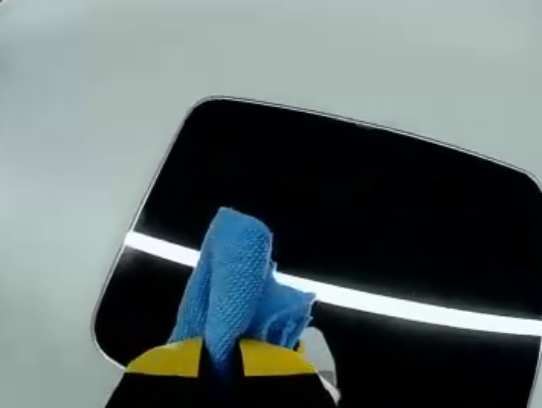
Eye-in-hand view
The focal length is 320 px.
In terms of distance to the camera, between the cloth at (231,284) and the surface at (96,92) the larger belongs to the surface at (96,92).
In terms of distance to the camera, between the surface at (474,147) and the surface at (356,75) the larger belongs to the surface at (356,75).
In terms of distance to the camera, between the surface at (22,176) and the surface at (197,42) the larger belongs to the surface at (197,42).
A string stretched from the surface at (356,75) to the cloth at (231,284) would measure 16.5 cm.
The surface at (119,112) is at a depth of 20.3 cm.
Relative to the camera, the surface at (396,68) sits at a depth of 20.6 cm.
